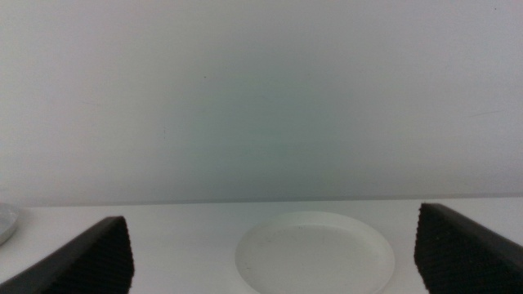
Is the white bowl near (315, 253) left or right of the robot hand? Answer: right
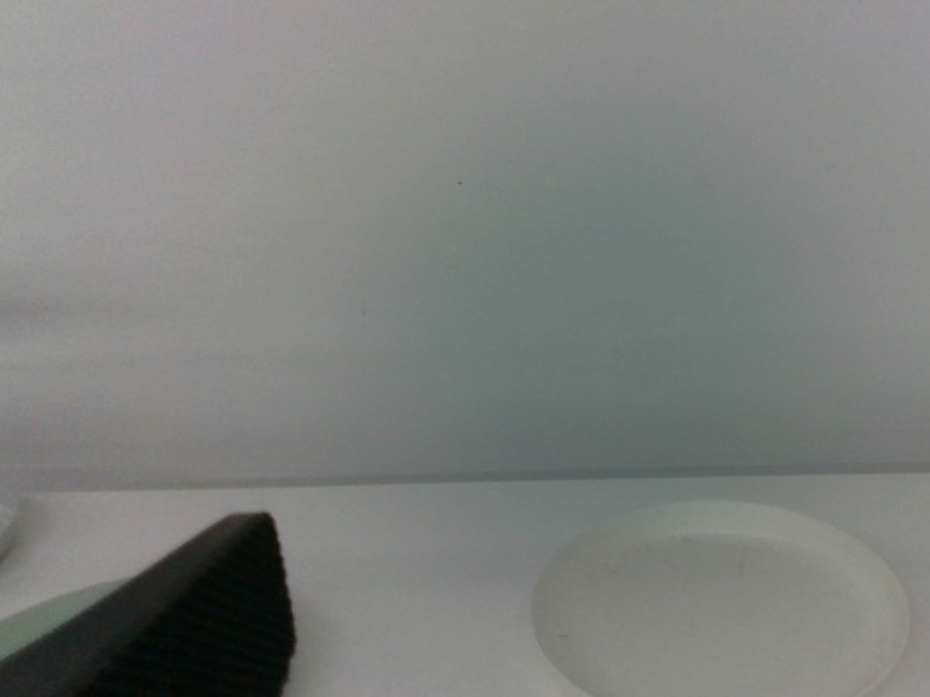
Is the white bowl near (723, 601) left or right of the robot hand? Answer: right
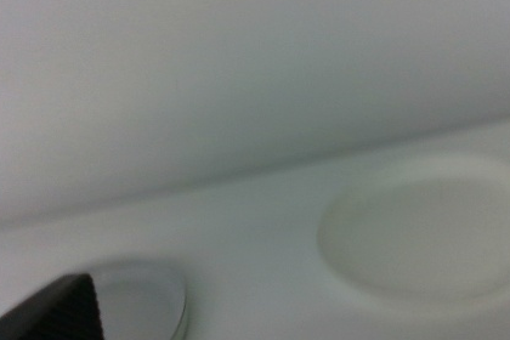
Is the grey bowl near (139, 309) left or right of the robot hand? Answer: left
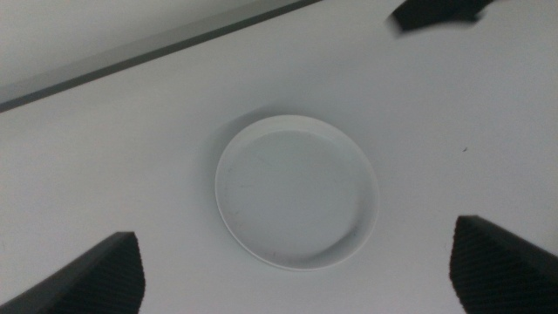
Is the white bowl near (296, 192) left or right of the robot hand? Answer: right
